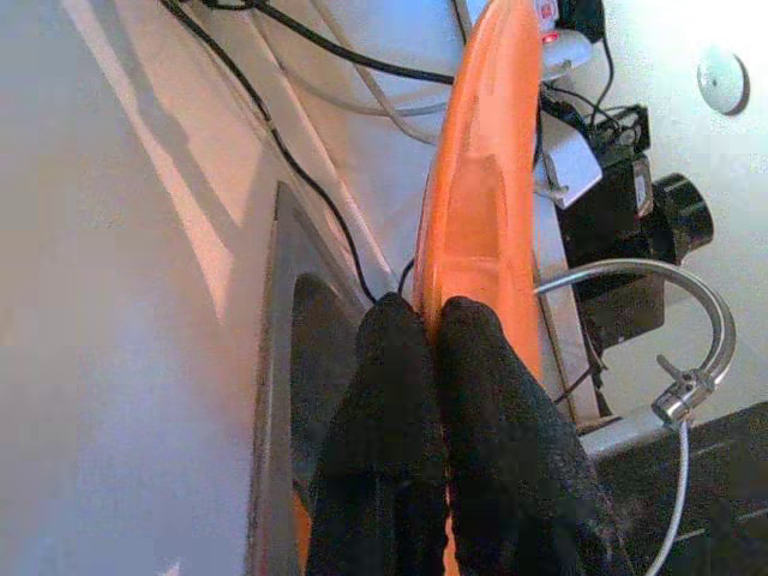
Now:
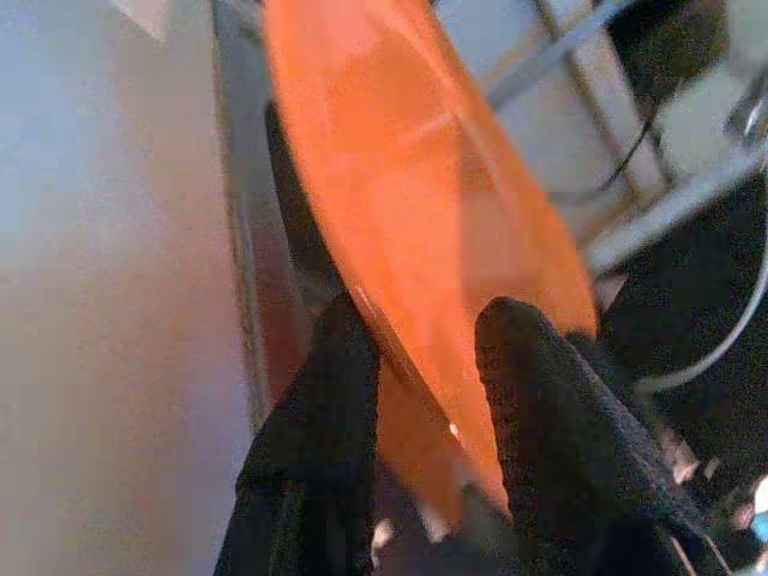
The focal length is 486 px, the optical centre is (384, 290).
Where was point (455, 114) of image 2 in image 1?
hidden
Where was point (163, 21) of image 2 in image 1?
[241, 202]
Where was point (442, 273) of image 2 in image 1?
hidden
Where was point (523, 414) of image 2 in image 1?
on the gripper
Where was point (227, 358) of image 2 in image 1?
[235, 551]
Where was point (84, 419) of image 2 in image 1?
out of view
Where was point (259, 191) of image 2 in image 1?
[282, 374]
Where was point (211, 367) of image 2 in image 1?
[224, 561]
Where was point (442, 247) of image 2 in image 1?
hidden
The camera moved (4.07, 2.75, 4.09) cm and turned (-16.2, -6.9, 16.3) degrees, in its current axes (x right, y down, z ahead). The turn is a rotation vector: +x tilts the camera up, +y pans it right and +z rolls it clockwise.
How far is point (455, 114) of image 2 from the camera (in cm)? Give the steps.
Match in image 1: hidden, so can't triangulate
Estimated depth ~ 23.0 cm
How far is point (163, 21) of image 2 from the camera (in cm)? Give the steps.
Match in image 1: (241, 202)
Lens distortion: small
Without the rotation = (241, 202) rotated by (16.2, 6.9, -16.3) degrees = (253, 95)
Disparity in x = 253 - 163 = 90 px
Pixels from centre = 253 - 384 = -131 px
Depth = (focal length * move right - pixels from centre * move ahead) / disparity = (486 * 4.07 - (-131) * 4.09) / 90 = (1978.02 - (-535.79)) / 90 = 2513.81 / 90 = 27.9 cm
